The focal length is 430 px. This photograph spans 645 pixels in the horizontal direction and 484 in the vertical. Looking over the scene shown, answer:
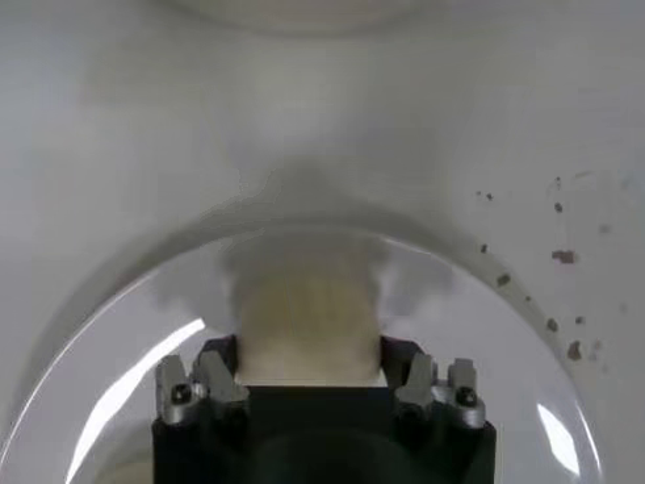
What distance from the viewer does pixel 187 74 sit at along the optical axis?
24.6 cm

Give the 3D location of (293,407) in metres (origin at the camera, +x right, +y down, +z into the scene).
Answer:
(-0.011, 0.060, 0.155)

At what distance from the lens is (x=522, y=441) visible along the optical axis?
0.25 metres

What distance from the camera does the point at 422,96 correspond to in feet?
0.87

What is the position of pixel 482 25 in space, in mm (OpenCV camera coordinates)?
(99, -134, 275)

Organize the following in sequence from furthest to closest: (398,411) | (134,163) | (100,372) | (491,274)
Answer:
(491,274)
(134,163)
(100,372)
(398,411)

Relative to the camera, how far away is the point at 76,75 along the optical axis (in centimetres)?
23.7

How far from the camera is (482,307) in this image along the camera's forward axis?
0.24m

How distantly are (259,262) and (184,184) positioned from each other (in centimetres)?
6.6

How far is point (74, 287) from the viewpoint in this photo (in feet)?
0.75

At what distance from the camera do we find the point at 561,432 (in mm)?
244

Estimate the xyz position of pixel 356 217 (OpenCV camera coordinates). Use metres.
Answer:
(0.019, -0.014, 0.255)

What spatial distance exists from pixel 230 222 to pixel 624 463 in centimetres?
27.5

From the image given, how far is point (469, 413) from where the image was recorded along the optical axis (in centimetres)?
15.3

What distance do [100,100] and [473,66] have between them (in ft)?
0.74

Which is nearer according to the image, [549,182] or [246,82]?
[246,82]

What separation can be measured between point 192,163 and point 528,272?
0.690 feet

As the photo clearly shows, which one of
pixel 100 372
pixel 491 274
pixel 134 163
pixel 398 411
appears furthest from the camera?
pixel 491 274

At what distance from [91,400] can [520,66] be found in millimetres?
315

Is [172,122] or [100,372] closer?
[100,372]

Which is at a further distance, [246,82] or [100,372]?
[246,82]

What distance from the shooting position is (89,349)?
0.21 meters

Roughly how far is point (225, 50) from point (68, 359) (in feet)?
0.63
